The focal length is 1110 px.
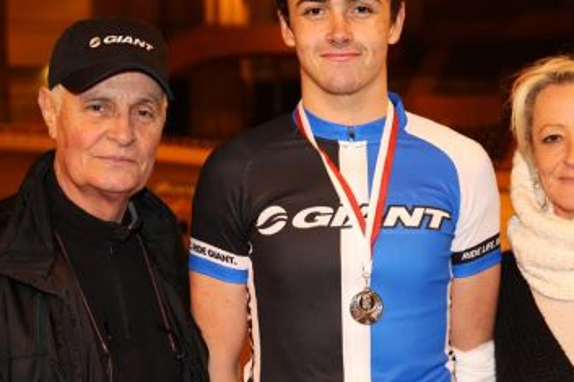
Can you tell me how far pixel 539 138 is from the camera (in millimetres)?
2904

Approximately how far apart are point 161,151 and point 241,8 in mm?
5209

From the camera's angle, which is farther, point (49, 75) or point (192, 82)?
point (192, 82)

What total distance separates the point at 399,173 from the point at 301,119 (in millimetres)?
291

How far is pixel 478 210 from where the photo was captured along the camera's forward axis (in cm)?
279

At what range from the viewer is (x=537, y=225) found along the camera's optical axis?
282 centimetres

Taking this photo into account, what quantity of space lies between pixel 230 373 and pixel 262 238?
1.33 feet

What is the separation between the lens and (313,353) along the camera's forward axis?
2621 millimetres

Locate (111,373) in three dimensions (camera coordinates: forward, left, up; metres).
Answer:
(2.60, 0.41, -0.43)

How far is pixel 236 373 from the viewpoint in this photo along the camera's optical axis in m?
2.87

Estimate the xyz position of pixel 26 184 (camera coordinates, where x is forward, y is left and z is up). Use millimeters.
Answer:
(2693, 621, 15)

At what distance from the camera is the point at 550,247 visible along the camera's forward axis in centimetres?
278

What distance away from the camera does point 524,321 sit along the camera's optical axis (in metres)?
2.84

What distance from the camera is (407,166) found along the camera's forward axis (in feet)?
8.91

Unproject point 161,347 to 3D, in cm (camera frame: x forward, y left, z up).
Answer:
(275, 31, -39)

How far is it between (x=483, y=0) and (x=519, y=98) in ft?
89.8

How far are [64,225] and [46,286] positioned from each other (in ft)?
0.97

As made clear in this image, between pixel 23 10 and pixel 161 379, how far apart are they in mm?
27018

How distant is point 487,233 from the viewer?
2.83 meters

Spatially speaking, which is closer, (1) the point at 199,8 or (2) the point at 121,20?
(2) the point at 121,20
